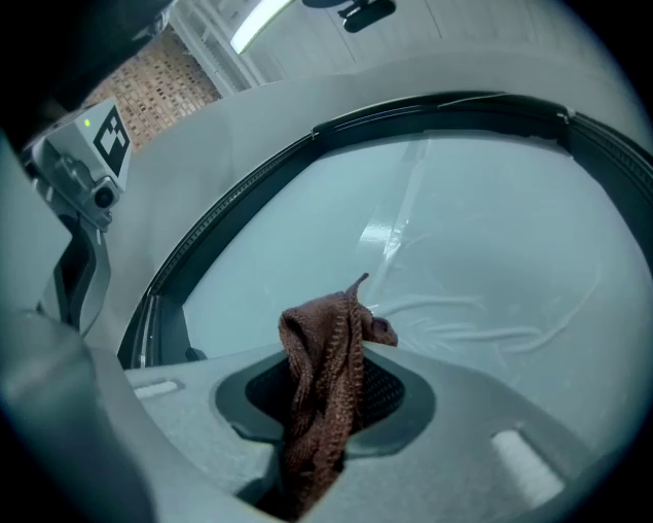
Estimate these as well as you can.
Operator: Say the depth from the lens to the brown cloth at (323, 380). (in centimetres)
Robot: 7.1 cm.
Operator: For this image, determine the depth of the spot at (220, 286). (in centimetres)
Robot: Around 26.6 cm.
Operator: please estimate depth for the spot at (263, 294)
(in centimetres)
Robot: About 19.7 cm.
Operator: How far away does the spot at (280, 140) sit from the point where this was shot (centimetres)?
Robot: Roughly 50.2 cm.
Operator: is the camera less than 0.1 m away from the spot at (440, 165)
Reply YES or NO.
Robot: NO
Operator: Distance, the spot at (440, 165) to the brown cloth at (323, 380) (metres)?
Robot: My estimate is 0.339 m.
